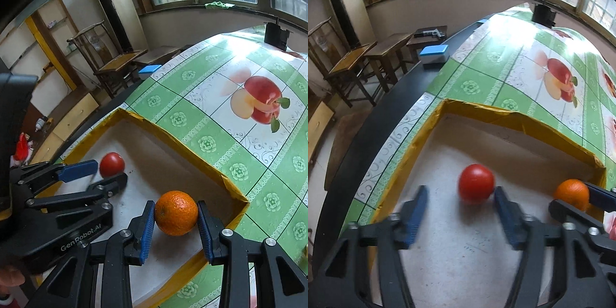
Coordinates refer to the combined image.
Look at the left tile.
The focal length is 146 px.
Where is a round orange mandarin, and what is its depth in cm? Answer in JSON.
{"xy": [176, 212], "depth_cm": 10.2}
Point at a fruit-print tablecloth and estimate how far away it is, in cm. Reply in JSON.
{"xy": [254, 132], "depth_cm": 15.7}
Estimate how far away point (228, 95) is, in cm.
16.8
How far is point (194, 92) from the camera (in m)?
0.181
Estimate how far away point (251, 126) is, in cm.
15.8
